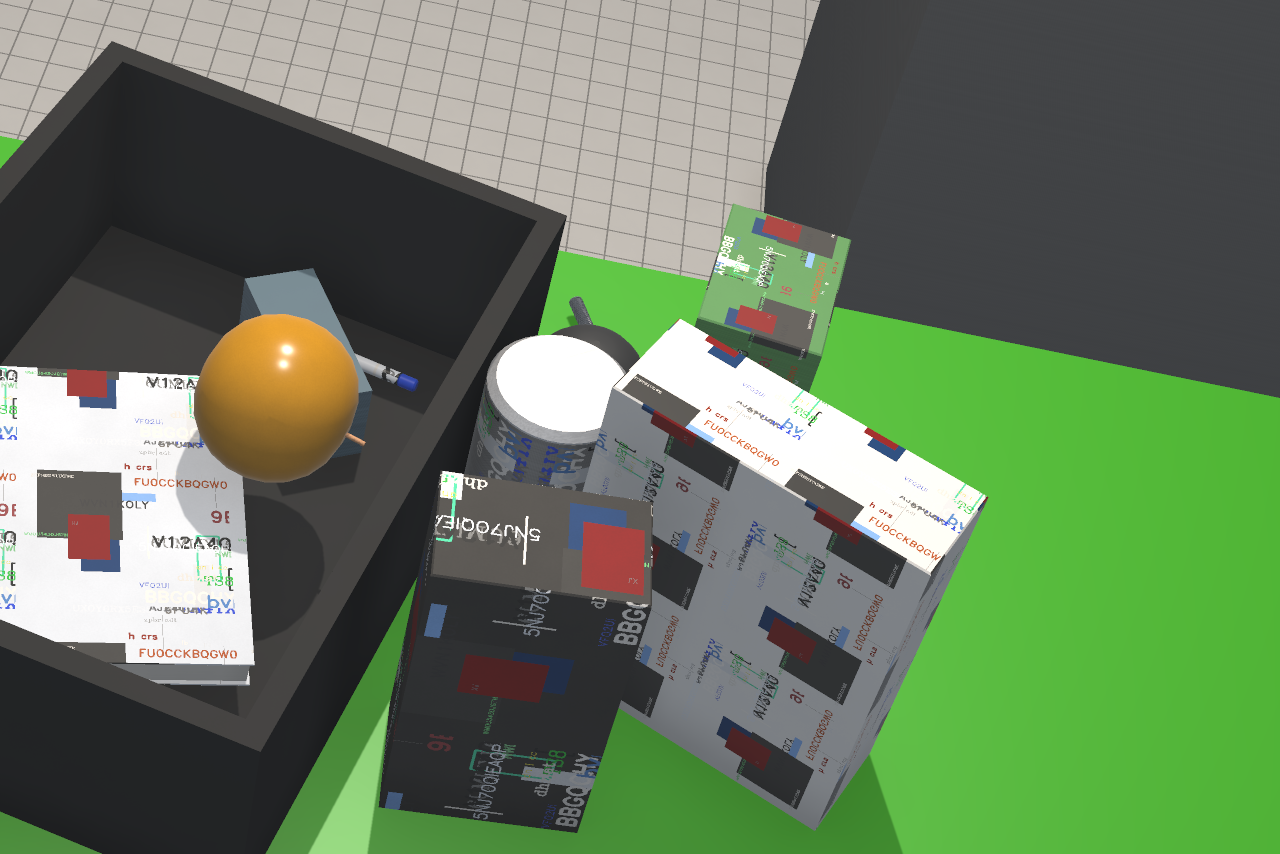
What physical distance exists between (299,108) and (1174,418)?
146.5cm

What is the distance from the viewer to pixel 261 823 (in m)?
1.065

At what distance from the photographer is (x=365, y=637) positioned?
114.9cm

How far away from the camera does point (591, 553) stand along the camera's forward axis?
104.0 centimetres

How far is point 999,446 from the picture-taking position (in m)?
1.389

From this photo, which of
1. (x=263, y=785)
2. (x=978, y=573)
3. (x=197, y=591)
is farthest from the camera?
(x=978, y=573)

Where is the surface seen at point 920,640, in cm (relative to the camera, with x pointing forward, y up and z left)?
(114.5, -10.1, -13.2)

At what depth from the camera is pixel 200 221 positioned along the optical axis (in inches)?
52.56

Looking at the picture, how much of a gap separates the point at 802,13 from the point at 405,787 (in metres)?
2.018

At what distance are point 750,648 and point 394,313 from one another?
324 mm

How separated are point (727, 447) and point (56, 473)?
1.099 ft

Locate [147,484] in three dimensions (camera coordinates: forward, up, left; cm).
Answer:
(117.7, -2.8, 23.8)

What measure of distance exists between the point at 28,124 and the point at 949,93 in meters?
1.060

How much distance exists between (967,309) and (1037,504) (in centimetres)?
84.4

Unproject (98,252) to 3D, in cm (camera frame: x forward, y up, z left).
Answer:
(134.3, 9.6, 29.9)

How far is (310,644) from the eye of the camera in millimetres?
1041

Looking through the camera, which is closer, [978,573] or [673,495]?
[673,495]

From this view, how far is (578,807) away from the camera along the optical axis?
1.132 meters

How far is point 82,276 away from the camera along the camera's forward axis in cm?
132.8

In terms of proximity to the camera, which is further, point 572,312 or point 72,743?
point 572,312

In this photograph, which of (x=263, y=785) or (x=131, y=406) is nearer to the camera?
(x=263, y=785)

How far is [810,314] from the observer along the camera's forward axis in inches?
46.61

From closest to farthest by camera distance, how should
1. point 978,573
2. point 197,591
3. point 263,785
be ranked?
point 263,785, point 197,591, point 978,573
